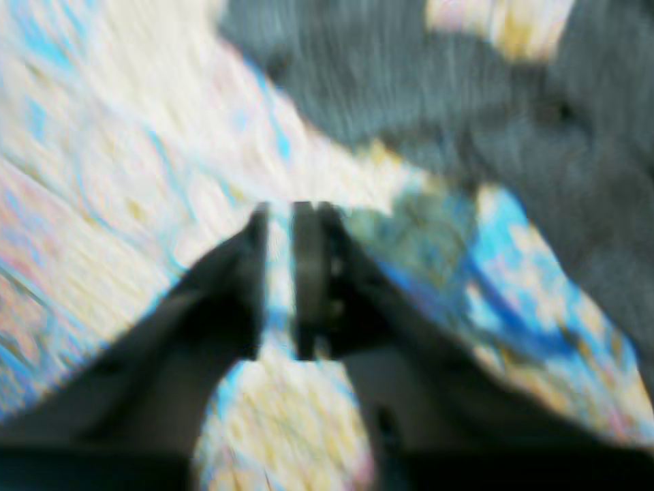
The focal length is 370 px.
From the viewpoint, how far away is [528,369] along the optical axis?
203 millimetres

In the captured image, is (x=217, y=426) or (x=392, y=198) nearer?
(x=392, y=198)

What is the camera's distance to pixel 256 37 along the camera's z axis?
7.90 inches

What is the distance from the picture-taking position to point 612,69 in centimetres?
16.2

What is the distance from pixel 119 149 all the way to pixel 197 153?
65 millimetres

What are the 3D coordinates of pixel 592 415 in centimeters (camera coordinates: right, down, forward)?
(13.5, 8.7, 20.0)

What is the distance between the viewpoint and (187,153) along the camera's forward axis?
0.230 metres

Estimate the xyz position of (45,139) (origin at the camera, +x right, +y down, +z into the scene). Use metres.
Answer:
(-0.217, -0.082, 0.266)

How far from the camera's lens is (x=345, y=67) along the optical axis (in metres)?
0.192

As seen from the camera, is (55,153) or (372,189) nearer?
(372,189)

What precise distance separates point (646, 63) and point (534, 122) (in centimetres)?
4.3

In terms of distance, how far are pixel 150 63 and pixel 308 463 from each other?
286mm

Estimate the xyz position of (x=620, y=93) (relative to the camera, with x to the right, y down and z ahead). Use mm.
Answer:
(121, -63, 163)

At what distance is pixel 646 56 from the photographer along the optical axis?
0.518ft

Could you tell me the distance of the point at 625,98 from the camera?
16.3 cm

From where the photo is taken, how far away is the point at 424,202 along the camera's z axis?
0.648 feet

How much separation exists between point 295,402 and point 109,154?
216mm

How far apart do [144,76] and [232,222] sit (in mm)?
108

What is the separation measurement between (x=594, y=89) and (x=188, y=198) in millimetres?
219

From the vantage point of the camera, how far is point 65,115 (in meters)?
0.253
